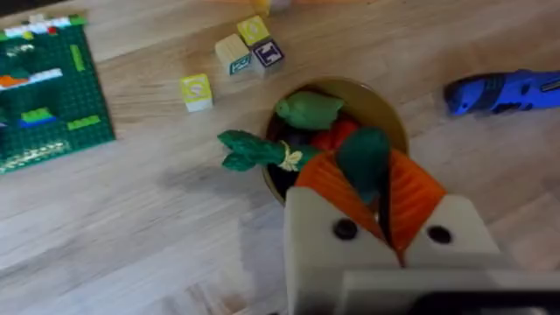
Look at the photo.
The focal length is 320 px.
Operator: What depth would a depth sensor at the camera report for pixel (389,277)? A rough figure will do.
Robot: about 0.09 metres
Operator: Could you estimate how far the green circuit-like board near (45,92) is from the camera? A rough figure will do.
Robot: about 0.36 metres
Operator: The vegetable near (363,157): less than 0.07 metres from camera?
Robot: no
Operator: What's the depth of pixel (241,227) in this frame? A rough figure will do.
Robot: about 0.35 metres
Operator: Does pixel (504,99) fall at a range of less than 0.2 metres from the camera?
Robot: no
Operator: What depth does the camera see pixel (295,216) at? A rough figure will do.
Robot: about 0.12 metres
